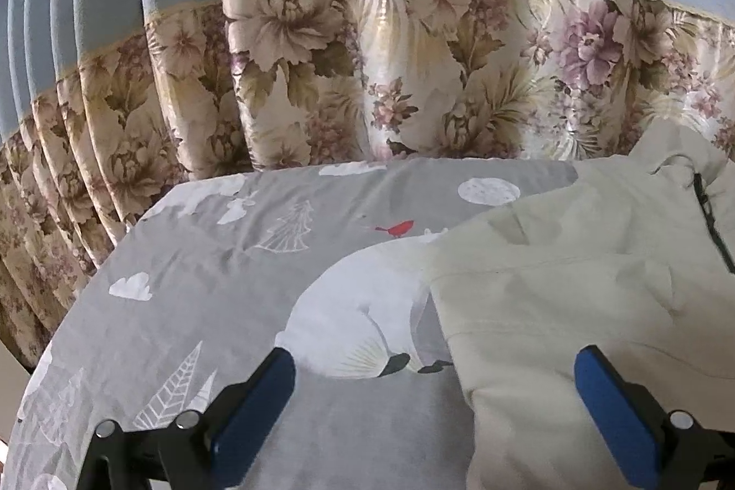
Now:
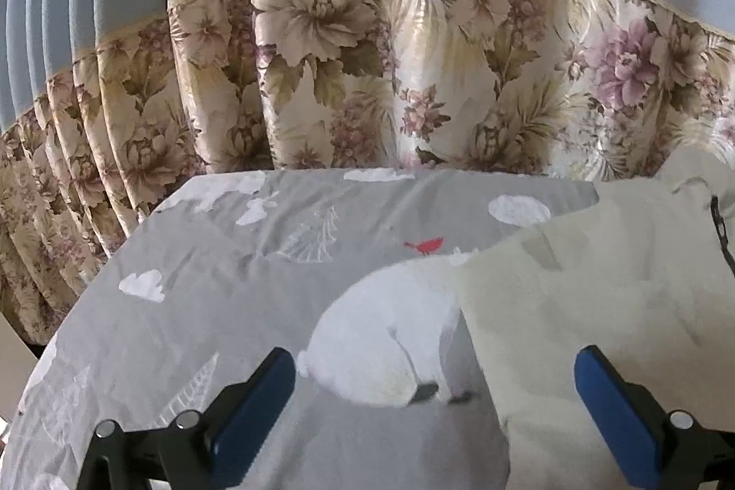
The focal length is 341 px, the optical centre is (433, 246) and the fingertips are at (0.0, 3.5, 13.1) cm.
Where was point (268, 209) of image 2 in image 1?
[248, 208]
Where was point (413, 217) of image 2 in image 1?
[384, 204]
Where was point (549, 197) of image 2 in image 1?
[519, 177]
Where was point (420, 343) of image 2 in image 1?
[391, 319]
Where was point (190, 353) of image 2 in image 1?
[177, 346]
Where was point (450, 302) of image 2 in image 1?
[420, 279]
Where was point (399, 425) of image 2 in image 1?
[372, 396]
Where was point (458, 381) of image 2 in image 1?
[428, 351]
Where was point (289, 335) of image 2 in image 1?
[268, 322]
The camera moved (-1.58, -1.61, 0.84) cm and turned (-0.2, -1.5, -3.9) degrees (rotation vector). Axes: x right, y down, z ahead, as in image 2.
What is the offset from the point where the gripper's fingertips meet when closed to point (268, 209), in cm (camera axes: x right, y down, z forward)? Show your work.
In image 1: (248, 208)
Lens distortion: too large to triangulate
Depth ≈ 31.6 cm
Right of the camera ≈ -16.7 cm
Down from the camera ≈ -3.8 cm
From the fingertips = (right, down, depth) - fingertips = (-16.7, -3.8, 31.6) - (0.0, 3.5, 13.1) = (-16.7, -7.3, 18.5) cm
Between the fingers? no
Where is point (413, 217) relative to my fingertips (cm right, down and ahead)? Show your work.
In image 1: (384, 204)
Lens distortion: small
With the camera's turn undone = (384, 204) rotated by (0.2, 1.5, 3.9) degrees = (396, 200)
Parallax in x = 396 - 413 = -17 px
Pixels from centre = 396 - 433 = -37 px
Depth = (focal length × move right - pixels from centre × move ahead) / parallax = (341 × (-1.58) - (-37) × 0.84) / (-17) = (-538.78 - (-31.08)) / (-17) = -507.7 / (-17) = 29.9 cm
Right of the camera = (x - centre x) × depth / focal length = (413 - 433) × 29.9 / 341 = -1.8 cm
Down from the camera = (y - centre y) × depth / focal length = (217 - 246) × 29.9 / 341 = -2.5 cm
From the fingertips = (right, down, depth) - fingertips = (-1.8, -2.5, 29.9) - (0.0, 3.5, 13.1) = (-1.8, -6.0, 16.8) cm
Between the fingers? no
